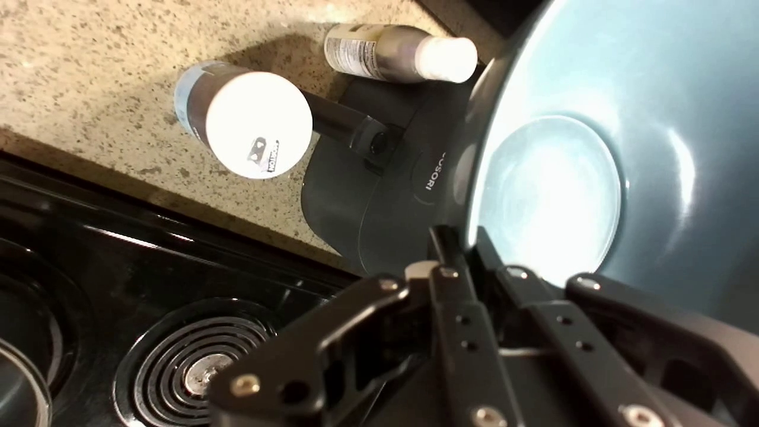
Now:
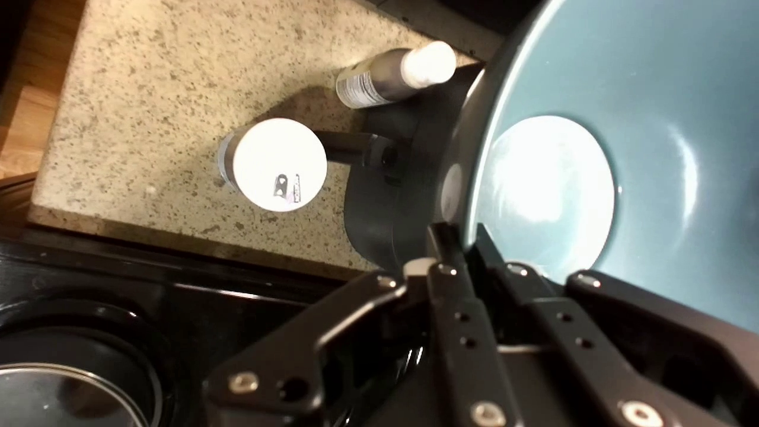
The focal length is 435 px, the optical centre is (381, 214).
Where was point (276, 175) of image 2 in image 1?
[255, 137]
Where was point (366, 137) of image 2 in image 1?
[360, 116]
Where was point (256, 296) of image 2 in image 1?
[193, 257]
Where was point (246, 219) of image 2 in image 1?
[194, 167]
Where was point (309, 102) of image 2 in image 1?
[292, 51]
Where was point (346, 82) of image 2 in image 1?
[341, 42]
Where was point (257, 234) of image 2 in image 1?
[202, 186]
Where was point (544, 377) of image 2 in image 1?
on the gripper
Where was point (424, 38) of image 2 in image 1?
[425, 14]
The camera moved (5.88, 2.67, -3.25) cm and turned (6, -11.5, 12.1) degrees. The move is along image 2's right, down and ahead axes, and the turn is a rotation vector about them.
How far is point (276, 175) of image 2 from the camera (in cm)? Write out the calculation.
In image 1: (255, 137)
Lens distortion: small
With the camera's turn undone = (255, 137) rotated by (-6, 11.5, -12.1) degrees = (338, 203)
Shift in x = 338 - 276 = 62 px
Pixels from centre = 338 - 381 = -43 px
Depth = (focal length * move right - pixels from centre * move ahead) / shift = (435 * 5.88 - (-43) * (-3.25)) / 62 = (2557.8 - 139.75) / 62 = 2418.05 / 62 = 39.0 cm
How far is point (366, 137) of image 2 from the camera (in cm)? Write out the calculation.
In image 1: (360, 116)
Lens distortion: small
With the camera's turn undone = (360, 116) rotated by (-6, 11.5, -12.1) degrees = (432, 160)
Shift in x = 432 - 366 = 66 px
Pixels from centre = 432 - 381 = 51 px
Depth = (focal length * move right - pixels from centre * move ahead) / shift = (435 * 5.88 - 51 * (-3.25)) / 66 = (2557.8 - (-165.75)) / 66 = 2723.55 / 66 = 41.3 cm
